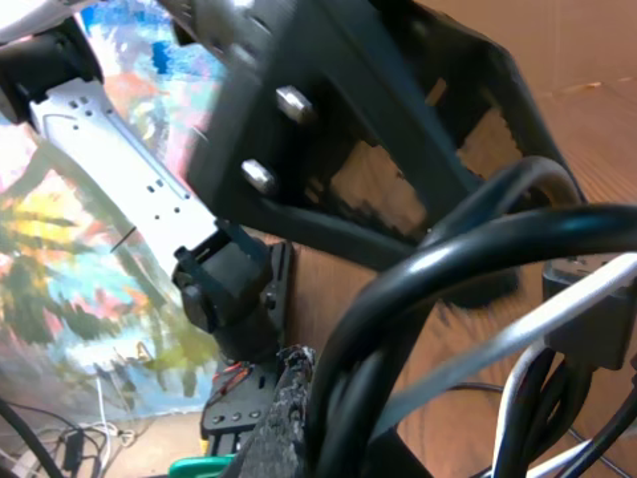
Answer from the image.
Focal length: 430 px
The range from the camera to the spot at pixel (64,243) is 112 centimeters.
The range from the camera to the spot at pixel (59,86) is 38 centimeters.
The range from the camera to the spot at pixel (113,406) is 149 centimeters.
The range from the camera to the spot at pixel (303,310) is 54 centimeters.
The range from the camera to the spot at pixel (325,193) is 11 centimeters.
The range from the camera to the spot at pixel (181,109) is 92 centimeters.
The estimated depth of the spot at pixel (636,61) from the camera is 82 centimeters.
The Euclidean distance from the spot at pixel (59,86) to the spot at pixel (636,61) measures 97 centimeters.
